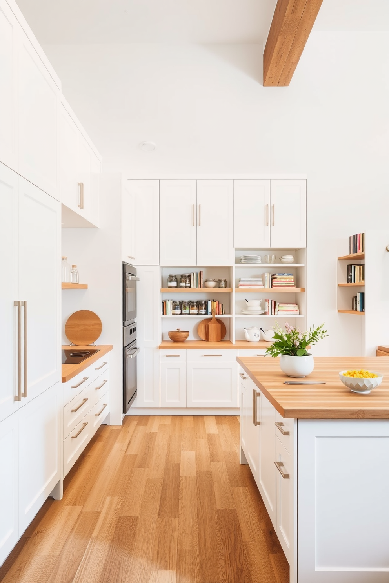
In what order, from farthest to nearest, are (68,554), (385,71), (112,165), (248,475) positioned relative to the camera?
(112,165)
(385,71)
(248,475)
(68,554)

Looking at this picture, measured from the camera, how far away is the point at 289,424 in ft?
4.92

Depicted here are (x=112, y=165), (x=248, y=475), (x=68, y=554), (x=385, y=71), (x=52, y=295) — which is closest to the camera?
(x=68, y=554)

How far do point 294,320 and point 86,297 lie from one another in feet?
7.93

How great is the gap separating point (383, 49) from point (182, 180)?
2.17 meters

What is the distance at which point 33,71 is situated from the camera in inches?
76.4

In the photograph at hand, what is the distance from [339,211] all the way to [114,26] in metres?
2.90

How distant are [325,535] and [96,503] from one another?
1437mm

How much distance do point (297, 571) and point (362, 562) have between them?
26 centimetres

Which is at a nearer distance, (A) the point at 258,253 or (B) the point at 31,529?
(B) the point at 31,529

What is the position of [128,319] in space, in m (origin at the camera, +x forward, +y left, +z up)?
(3.72, 0.65, -0.27)

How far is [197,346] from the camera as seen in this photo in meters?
4.00

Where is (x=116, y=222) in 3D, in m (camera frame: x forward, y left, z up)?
(3.61, 0.75, 0.67)

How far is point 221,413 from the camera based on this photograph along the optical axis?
409cm

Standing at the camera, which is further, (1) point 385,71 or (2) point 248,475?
(1) point 385,71

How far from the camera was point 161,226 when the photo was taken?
4109 mm

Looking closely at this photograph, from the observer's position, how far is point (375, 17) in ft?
10.2

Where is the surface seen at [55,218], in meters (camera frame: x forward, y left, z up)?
(2.31, 0.85, 0.45)

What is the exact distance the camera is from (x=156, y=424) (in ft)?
12.3

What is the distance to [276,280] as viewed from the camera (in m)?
4.27

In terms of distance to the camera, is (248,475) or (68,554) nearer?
(68,554)

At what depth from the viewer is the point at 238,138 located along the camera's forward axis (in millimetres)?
3941

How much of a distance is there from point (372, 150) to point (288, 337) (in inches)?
122
